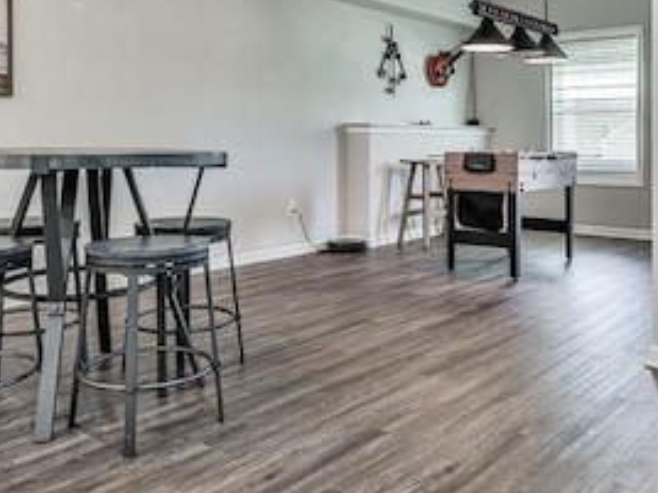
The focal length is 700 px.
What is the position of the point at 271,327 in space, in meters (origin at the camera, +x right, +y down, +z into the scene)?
(-0.26, 0.39, 3.75)

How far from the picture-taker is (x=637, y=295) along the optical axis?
4.13m

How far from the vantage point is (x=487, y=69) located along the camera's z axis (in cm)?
753

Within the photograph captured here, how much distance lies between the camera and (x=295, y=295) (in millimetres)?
4461

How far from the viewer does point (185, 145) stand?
508 centimetres

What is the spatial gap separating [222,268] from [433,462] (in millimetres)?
3430

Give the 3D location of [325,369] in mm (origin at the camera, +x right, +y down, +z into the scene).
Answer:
(12, 500, 3080)

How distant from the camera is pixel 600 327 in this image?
350 centimetres

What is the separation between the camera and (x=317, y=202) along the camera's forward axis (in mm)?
6136

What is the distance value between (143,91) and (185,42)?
0.50 metres

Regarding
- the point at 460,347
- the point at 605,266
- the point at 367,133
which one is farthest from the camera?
the point at 367,133

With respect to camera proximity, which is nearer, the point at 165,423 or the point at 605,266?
the point at 165,423

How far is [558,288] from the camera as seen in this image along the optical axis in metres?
4.43

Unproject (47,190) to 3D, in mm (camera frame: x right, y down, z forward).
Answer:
(-904, -209, 2524)

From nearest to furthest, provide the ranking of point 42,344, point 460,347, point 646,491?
point 646,491, point 42,344, point 460,347

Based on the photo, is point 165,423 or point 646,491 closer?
point 646,491

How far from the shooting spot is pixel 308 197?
6043 millimetres

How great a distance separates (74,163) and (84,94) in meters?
2.38

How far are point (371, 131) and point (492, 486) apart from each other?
14.3 feet

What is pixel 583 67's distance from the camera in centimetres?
670

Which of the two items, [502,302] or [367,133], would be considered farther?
[367,133]

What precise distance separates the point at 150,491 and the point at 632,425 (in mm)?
1516

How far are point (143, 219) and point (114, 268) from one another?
25.0 inches
